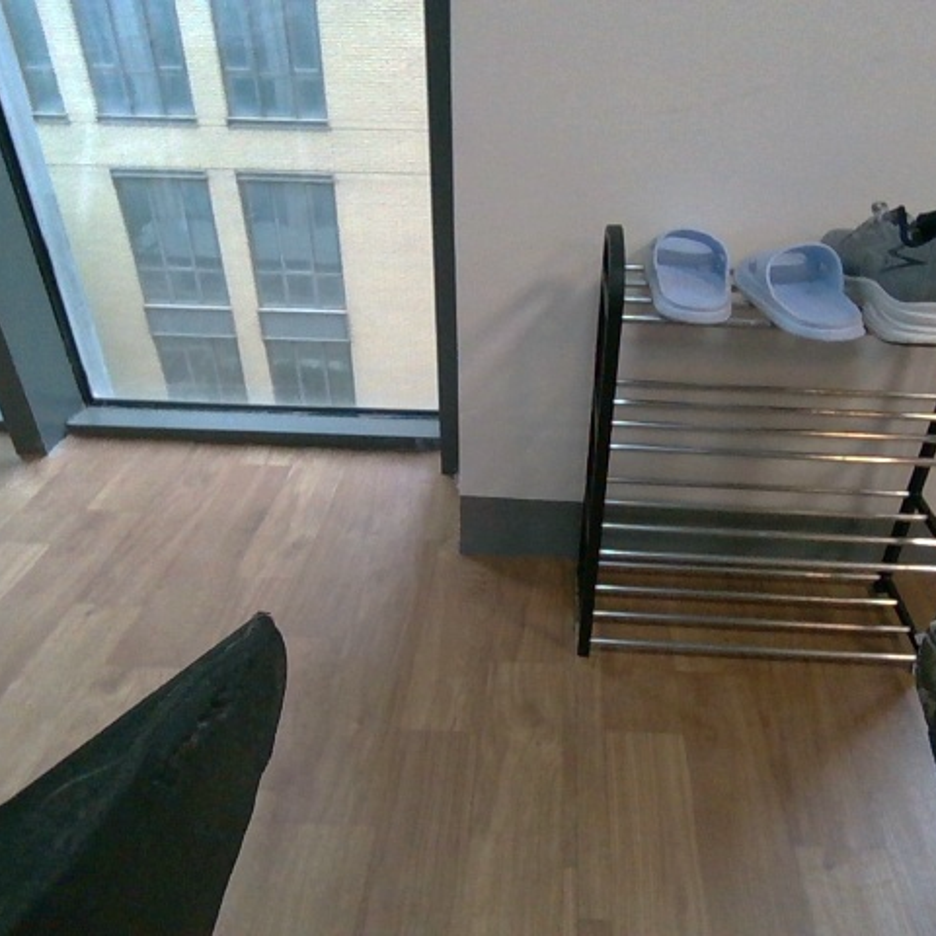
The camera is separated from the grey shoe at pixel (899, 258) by 0.806 m.
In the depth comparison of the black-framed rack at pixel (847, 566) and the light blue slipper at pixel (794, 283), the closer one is the light blue slipper.
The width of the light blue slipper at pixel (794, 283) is 0.091 m.
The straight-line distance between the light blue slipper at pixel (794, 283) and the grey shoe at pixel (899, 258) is 0.106 m.
